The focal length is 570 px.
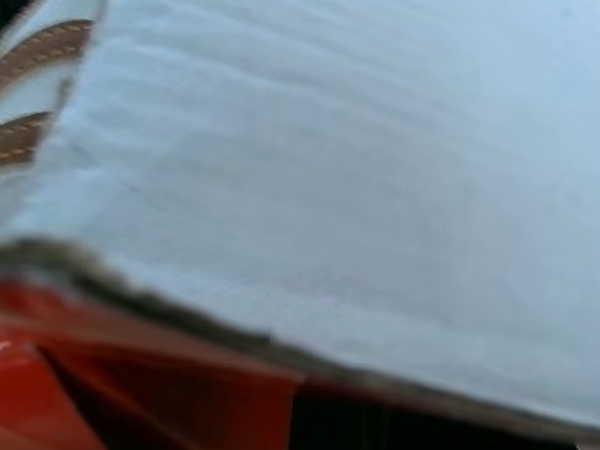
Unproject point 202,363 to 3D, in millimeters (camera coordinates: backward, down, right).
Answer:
(-99, 24, -17)

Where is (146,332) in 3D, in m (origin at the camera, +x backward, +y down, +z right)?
(-0.091, 0.017, -0.024)

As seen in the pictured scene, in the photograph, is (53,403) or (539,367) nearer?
(53,403)

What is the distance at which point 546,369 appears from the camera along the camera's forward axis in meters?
0.127

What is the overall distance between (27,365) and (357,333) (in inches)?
2.27

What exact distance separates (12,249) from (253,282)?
1.54 inches

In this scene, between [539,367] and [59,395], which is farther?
[539,367]

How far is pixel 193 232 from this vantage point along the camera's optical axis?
127 mm

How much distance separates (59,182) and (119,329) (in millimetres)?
45

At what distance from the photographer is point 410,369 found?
105 mm

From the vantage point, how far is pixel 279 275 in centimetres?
11.4

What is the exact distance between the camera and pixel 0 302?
88 millimetres

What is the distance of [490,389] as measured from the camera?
4.56 inches

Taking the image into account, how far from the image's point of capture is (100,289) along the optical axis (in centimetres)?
8.4

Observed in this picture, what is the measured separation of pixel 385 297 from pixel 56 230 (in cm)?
7.0

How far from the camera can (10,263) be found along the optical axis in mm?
80

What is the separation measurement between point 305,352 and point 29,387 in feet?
0.133

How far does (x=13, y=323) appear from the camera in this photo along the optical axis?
9.9 centimetres

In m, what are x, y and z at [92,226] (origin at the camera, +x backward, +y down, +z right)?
(-0.119, 0.000, -0.042)

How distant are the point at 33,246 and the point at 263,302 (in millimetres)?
38

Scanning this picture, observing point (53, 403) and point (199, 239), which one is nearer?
point (53, 403)
